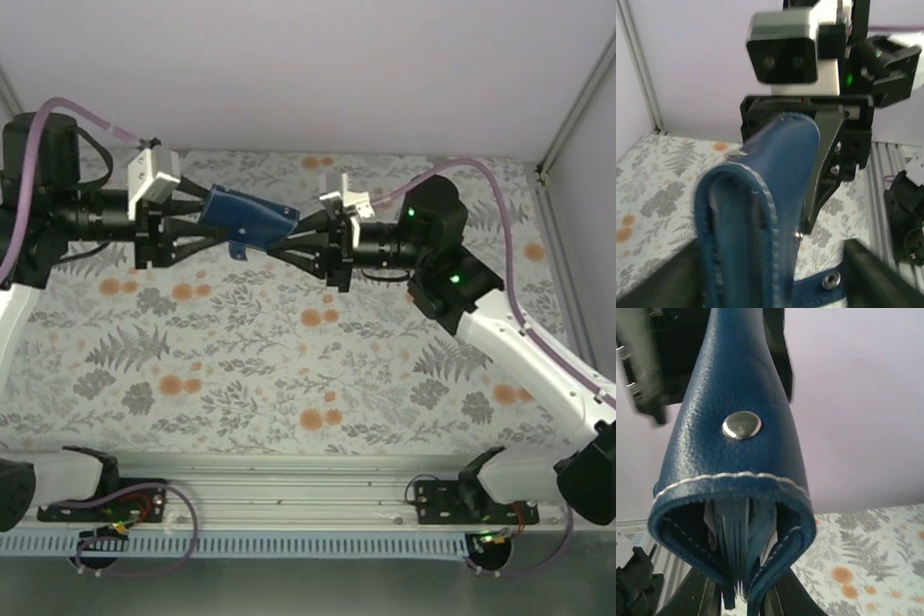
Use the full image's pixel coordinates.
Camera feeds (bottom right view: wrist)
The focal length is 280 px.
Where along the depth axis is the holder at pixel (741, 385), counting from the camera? 0.066 meters
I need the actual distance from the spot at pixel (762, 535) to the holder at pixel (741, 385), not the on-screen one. 0.039 meters
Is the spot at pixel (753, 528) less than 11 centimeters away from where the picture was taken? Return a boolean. true
